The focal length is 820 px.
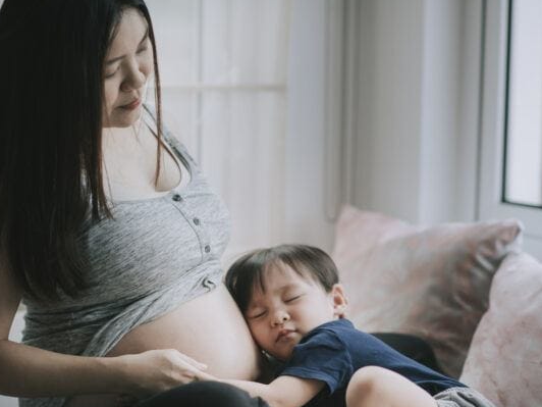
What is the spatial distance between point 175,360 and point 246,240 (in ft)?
3.53

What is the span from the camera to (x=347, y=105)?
252 centimetres

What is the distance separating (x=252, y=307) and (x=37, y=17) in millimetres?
634

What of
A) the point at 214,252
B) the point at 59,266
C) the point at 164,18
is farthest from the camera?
the point at 164,18

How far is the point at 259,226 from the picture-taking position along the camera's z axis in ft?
7.69

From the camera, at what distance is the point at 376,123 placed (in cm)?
248

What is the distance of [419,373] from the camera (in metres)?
1.41

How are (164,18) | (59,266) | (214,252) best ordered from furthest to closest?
1. (164,18)
2. (214,252)
3. (59,266)

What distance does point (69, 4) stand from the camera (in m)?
1.27

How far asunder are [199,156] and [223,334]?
0.93 metres

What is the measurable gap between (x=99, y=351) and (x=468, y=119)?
1377 mm

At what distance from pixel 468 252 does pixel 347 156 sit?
0.82 m

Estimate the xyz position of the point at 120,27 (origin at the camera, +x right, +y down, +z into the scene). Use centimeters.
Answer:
(-24, -28, 131)

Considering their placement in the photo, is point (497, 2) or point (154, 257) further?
point (497, 2)

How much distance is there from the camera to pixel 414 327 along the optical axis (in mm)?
1773

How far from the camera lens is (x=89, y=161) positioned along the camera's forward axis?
130 cm

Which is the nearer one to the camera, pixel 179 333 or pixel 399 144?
pixel 179 333

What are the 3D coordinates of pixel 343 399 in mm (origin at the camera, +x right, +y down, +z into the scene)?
(124, 333, 1389)

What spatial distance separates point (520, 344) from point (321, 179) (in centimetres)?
115

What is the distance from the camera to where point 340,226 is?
90.5 inches

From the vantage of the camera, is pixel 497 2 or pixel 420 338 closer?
pixel 420 338

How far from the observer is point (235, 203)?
231 centimetres

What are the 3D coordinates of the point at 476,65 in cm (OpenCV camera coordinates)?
(57, -38, 227)
